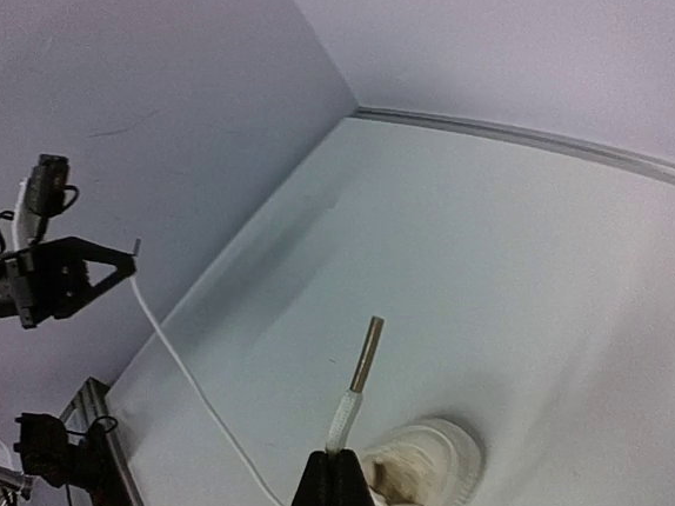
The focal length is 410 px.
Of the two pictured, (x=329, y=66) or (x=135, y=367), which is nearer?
(x=135, y=367)

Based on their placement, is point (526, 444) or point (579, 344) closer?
point (526, 444)

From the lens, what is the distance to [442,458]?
0.276 metres

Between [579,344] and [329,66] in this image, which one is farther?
[329,66]

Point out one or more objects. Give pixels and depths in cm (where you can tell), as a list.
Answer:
- shoe [427, 477]: 27.6 cm
- aglet [367, 353]

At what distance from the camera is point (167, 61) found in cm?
55.9

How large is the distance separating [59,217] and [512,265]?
2.058ft

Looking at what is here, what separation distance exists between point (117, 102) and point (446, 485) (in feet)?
2.104

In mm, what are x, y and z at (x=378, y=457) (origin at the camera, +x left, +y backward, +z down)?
(-34, -305, 168)

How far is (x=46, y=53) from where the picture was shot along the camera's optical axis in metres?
0.433

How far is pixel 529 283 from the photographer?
0.383m

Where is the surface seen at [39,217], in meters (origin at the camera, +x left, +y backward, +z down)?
(0.271, -0.299, -0.034)

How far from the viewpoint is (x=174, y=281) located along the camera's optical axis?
67.5 centimetres

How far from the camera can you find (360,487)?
7.3 cm

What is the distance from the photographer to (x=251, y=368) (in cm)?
49.9

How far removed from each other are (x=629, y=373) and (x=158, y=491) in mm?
564

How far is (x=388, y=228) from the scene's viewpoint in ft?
1.742

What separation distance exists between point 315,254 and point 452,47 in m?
0.360
